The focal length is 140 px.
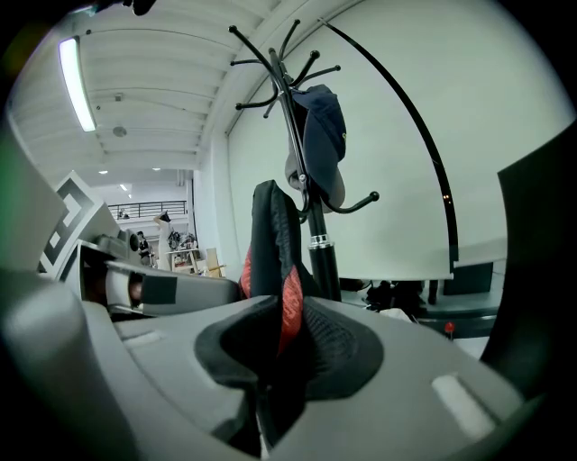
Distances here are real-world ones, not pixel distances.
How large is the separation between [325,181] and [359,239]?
17.04 inches

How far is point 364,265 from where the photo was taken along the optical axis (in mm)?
527

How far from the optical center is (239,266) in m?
1.553

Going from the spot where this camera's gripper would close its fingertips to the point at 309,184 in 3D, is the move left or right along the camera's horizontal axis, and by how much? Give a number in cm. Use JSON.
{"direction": "right", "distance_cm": 4.2}

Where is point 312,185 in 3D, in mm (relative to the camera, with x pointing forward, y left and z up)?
(232, -40, 77)

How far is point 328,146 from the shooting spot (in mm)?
190

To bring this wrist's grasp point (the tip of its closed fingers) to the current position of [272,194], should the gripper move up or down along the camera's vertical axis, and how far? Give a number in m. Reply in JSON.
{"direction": "up", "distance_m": 0.086}

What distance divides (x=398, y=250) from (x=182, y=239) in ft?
12.729

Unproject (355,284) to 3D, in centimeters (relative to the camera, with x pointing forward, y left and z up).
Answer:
(118.3, -63.2, -53.6)

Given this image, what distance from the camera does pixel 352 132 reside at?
1.640ft

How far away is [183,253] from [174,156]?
2004 millimetres

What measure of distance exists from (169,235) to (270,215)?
12.834 feet

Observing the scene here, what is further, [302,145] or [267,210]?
[302,145]

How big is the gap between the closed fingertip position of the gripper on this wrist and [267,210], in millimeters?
74

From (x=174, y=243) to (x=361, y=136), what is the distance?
3.851 metres

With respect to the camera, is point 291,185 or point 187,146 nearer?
point 291,185

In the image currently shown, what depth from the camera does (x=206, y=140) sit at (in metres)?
1.771

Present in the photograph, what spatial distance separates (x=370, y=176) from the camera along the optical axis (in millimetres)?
482

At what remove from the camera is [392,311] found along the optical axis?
0.449 m

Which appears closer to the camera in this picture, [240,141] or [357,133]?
[357,133]

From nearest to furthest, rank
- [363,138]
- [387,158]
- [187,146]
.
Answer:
[387,158] < [363,138] < [187,146]

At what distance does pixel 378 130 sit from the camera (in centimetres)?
42.1

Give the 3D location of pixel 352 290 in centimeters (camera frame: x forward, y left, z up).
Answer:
(115.2, -58.3, -57.4)

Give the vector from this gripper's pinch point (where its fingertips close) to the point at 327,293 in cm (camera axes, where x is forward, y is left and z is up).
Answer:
(12.7, -7.7, -6.7)

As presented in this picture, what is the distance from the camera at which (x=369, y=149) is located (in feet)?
1.527

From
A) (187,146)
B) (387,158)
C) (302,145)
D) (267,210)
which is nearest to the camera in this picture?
(267,210)

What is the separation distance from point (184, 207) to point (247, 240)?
679.6 centimetres
